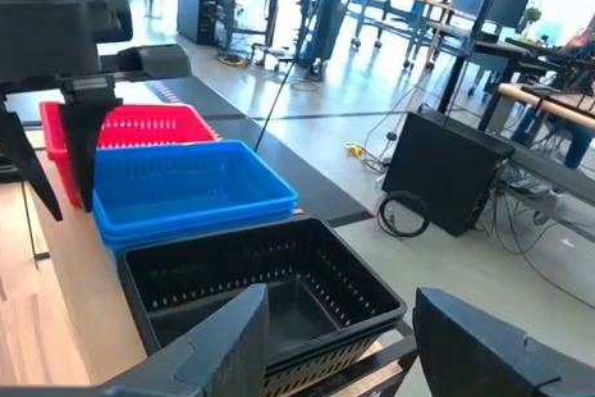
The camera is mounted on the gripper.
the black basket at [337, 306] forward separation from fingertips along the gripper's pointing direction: 18.2 centimetres
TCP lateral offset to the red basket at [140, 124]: 20.6 centimetres to the left
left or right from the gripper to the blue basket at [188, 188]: left
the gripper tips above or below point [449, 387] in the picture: above
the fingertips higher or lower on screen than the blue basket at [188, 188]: lower
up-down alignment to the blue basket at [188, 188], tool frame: 5.1 centimetres down
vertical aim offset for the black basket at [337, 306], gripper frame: 11.3 centimetres down
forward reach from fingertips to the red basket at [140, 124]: 39.4 centimetres
